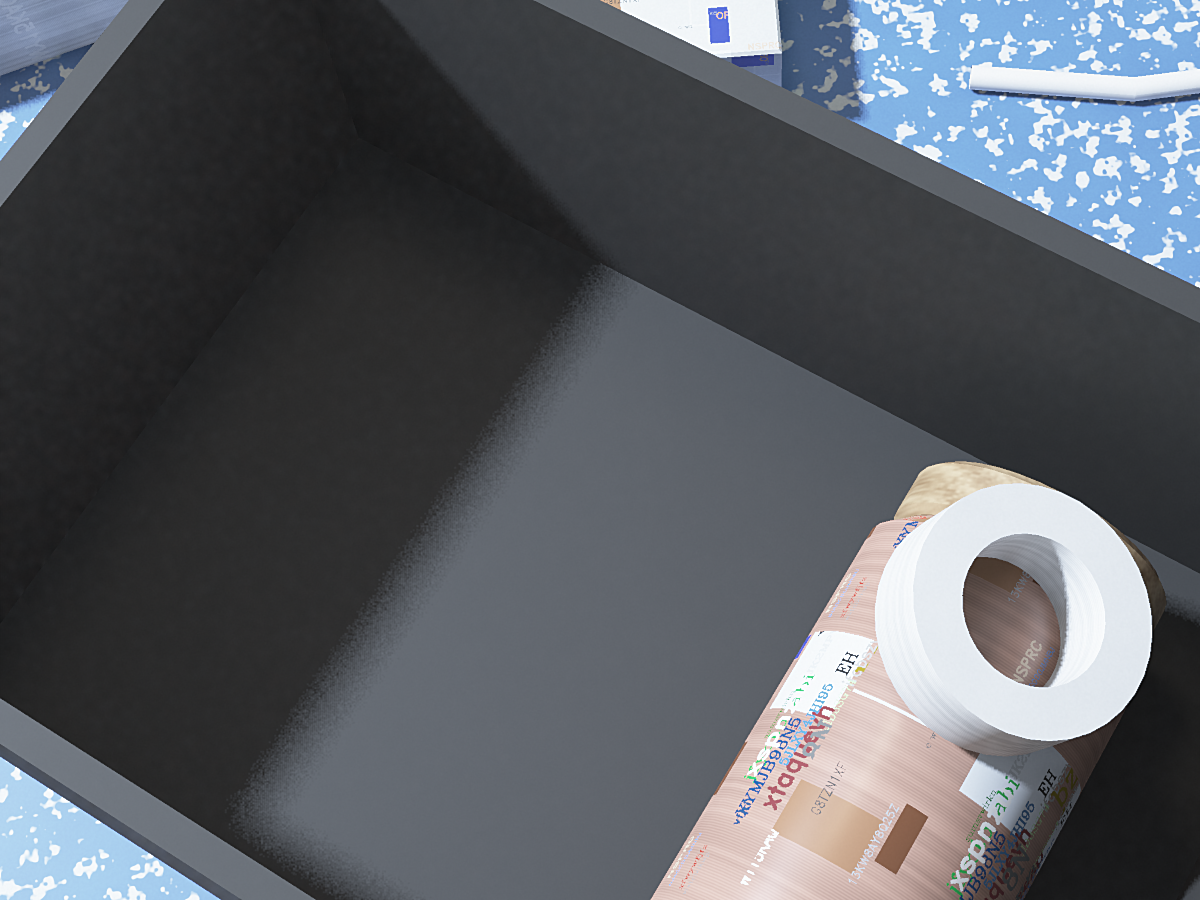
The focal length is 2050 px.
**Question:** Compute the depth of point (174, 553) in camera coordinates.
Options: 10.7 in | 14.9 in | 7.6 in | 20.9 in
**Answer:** 20.9 in

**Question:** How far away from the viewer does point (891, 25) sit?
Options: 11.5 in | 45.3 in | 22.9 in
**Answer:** 22.9 in

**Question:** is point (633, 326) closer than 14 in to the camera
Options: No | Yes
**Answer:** No

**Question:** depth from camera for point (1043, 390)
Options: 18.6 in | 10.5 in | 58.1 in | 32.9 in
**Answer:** 18.6 in

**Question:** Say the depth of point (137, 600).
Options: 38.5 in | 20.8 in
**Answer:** 20.8 in

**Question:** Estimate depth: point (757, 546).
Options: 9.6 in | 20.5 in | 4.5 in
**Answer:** 20.5 in

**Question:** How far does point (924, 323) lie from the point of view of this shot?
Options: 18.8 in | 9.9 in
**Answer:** 18.8 in

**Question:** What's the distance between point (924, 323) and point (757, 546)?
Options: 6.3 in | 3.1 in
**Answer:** 3.1 in

